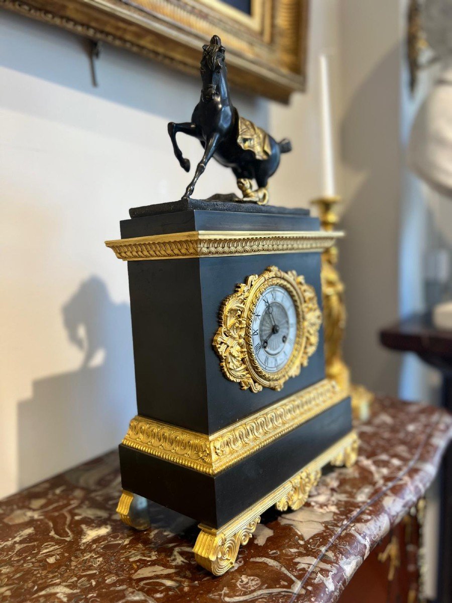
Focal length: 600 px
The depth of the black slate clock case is 0.534 m.
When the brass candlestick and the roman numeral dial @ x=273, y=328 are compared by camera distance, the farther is the brass candlestick.
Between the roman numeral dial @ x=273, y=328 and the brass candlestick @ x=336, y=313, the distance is 0.293 m.
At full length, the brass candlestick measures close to 0.323 m.
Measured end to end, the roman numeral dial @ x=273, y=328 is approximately 0.088 m.
